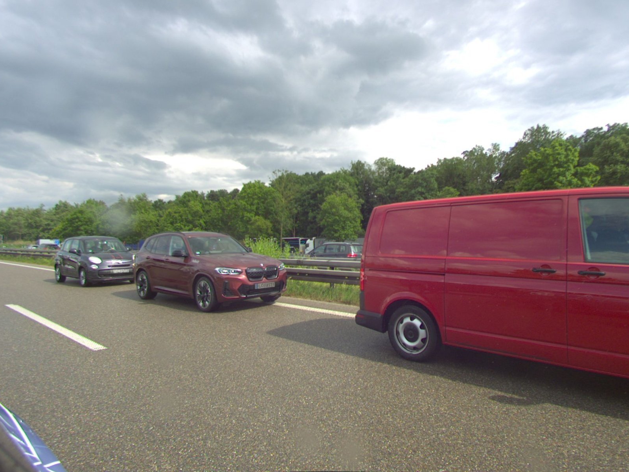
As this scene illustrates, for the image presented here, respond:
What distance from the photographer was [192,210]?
240ft

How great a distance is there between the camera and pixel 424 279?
14.5ft

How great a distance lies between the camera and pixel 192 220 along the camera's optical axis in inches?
2913

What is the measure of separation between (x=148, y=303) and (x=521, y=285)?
845 centimetres

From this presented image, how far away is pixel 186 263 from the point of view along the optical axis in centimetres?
863

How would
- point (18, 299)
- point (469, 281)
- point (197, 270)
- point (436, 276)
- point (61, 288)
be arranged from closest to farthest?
point (469, 281), point (436, 276), point (197, 270), point (18, 299), point (61, 288)

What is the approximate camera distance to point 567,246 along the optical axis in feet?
11.4

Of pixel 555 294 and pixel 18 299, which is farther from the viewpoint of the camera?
pixel 18 299

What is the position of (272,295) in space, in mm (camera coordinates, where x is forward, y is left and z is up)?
(8410, 893, -1243)

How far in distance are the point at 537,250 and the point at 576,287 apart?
17.6 inches

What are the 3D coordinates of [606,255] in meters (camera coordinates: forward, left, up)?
(3.27, -2.51, -0.16)

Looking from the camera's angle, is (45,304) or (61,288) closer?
(45,304)

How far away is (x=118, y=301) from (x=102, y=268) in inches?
135

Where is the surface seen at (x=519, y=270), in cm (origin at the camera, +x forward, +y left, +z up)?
(373, -198, -32)

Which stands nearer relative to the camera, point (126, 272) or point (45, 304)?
point (45, 304)

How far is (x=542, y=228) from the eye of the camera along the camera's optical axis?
3.65m

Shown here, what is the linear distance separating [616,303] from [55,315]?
9353 millimetres

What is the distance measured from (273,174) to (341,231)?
16145mm

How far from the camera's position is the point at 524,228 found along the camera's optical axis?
377 cm

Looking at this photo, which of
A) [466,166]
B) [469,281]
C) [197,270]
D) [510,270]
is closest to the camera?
[510,270]

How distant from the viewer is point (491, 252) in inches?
156

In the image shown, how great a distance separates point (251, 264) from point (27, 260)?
103 ft

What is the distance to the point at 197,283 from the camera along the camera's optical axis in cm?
831
